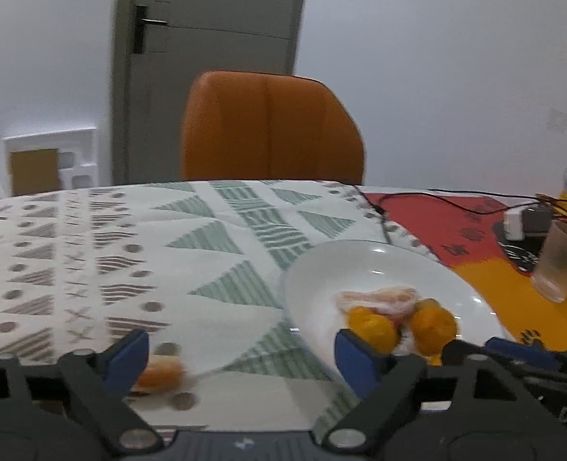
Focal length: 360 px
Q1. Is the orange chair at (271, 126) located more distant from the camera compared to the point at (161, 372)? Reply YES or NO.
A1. YES

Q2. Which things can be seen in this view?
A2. There is a white dish with orange and yellow items in it, a small orange item on a patterned cloth, an orange-brown chair, a grey door, some black cables and parts of a gripper.

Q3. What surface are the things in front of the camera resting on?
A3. A table with a patterned cloth

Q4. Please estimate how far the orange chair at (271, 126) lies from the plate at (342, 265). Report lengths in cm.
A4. 56.8

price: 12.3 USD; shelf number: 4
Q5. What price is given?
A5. The price given is 12.3 USD.

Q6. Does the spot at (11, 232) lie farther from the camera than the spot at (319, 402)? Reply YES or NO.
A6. YES

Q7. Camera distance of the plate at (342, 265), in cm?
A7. 34.2

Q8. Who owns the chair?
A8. Can't tell from the photo

